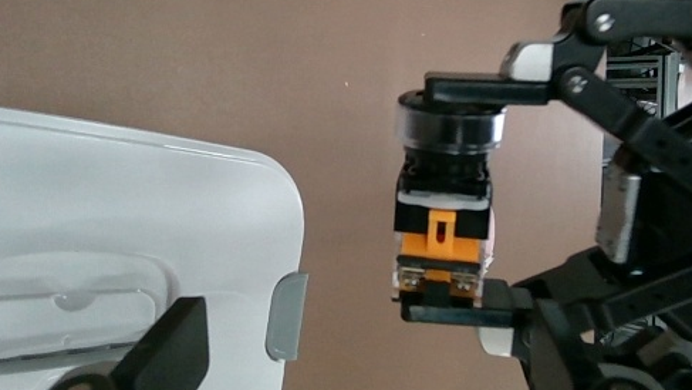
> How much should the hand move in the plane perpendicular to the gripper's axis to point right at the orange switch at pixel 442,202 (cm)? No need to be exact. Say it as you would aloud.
two centimetres to the right and three centimetres up
